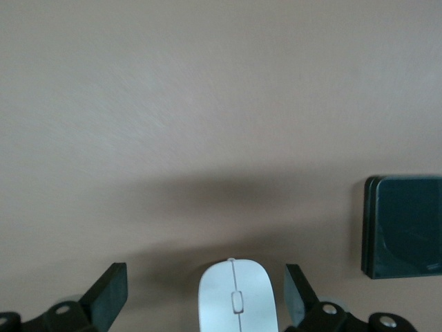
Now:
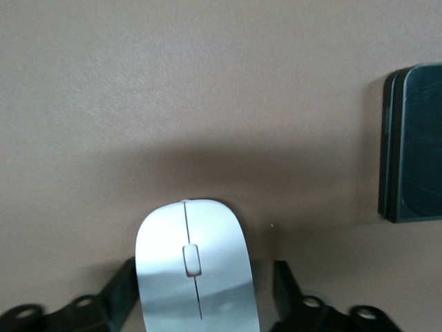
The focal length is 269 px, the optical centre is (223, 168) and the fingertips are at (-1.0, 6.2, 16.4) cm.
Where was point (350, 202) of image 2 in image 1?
[340, 260]
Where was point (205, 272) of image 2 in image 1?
[246, 310]
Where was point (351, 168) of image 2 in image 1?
[342, 238]
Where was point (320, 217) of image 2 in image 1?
[320, 270]
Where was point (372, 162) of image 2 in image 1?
[356, 235]
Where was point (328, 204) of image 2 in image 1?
[325, 261]
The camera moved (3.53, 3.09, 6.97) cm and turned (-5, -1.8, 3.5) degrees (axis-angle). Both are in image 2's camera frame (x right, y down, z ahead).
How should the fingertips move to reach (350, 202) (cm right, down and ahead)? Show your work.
Same point in image 1: (340, 260)
Lens distortion: small
With the camera's turn undone = (340, 260) rotated by (5, 1.8, -3.5) degrees = (352, 228)
Disparity in y = 228 - 202 = 26 px
Pixels from centre = 228 - 168 = 60 px
Depth = (focal length × move down - pixels from centre × move ahead) / disparity = (269 × 3.09 - 60 × 6.97) / 26 = (831.21 - 418.2) / 26 = 413.01 / 26 = 15.9 cm
Right of the camera = (x - centre x) × depth / focal length = (350 - 223) × 15.9 / 269 = 7.5 cm
Down from the camera = (y - centre y) × depth / focal length = (202 - 168) × 15.9 / 269 = 2.0 cm
From the fingertips = (right, down, depth) - fingertips = (7.5, 2.0, 15.9) - (-1.0, 6.2, 16.4) = (8.5, -4.2, -0.5) cm
If I closed now, would that point be between the fingertips? no
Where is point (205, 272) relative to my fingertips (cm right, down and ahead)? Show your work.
Same point in image 1: (246, 310)
Lens distortion: small
With the camera's turn undone = (246, 310) rotated by (5, 1.8, -3.5) degrees = (261, 280)
Disparity in x = 261 - 205 = 56 px
Pixels from centre = 261 - 223 = 38 px
Depth = (focal length × move right - pixels from centre × move ahead) / disparity = (269 × 3.53 - 38 × 6.97) / 56 = (949.57 - 264.86) / 56 = 684.71 / 56 = 12.2 cm
Right of the camera = (x - centre x) × depth / focal length = (205 - 223) × 12.2 / 269 = -0.8 cm
Down from the camera = (y - centre y) × depth / focal length = (272 - 168) × 12.2 / 269 = 4.7 cm
From the fingertips = (right, down, depth) - fingertips = (-0.8, 4.7, 12.2) - (-1.0, 6.2, 16.4) = (0.2, -1.5, -4.2) cm
If I closed now, would that point be between the fingertips? no
